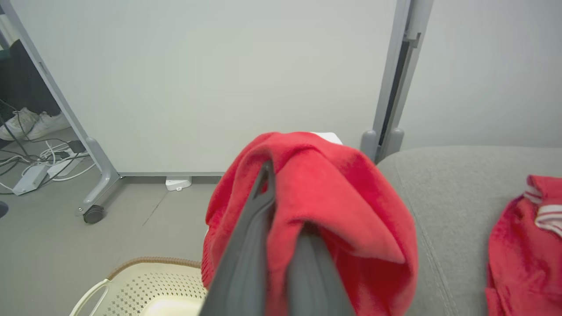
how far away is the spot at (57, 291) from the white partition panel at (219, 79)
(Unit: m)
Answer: Approx. 0.73 meters.
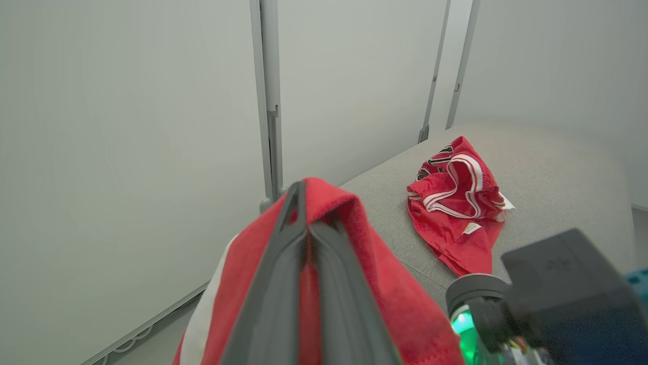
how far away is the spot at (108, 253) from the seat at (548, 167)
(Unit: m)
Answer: Approx. 1.03 meters.
